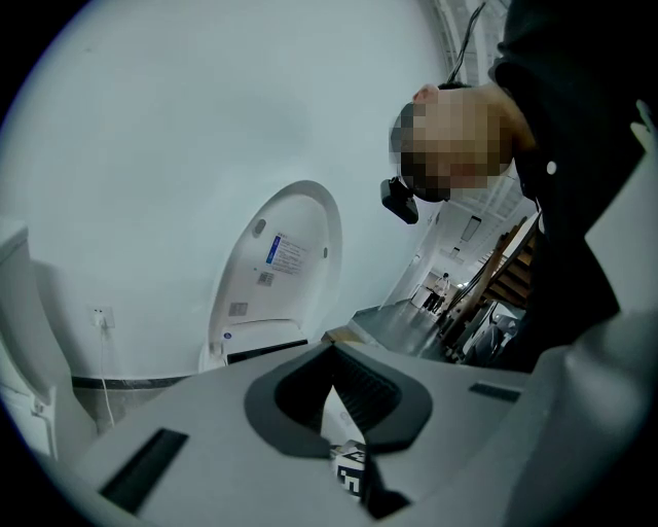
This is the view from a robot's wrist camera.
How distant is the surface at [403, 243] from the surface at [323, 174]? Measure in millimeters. 1249 millimeters
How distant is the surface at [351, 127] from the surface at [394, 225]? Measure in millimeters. 792 millimeters
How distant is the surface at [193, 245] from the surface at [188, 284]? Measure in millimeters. 105 millimeters
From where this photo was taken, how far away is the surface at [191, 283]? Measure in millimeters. 313 millimeters
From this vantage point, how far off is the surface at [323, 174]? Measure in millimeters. 454 millimeters
